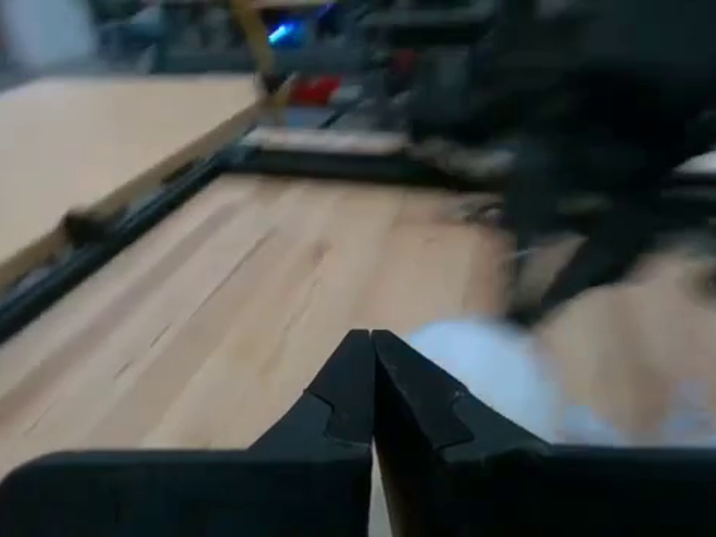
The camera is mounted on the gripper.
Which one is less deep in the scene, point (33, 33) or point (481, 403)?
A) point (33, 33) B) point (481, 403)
B) point (481, 403)
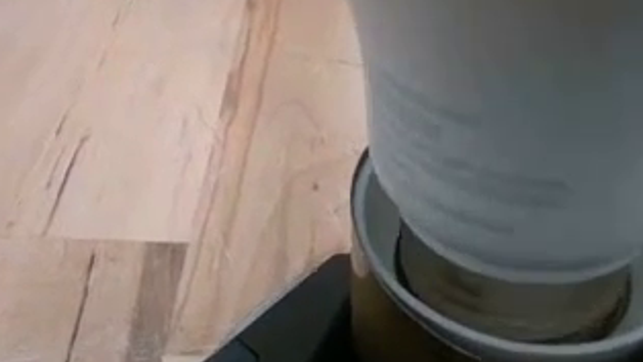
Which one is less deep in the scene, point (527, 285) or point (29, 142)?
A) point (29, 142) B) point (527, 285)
B) point (527, 285)
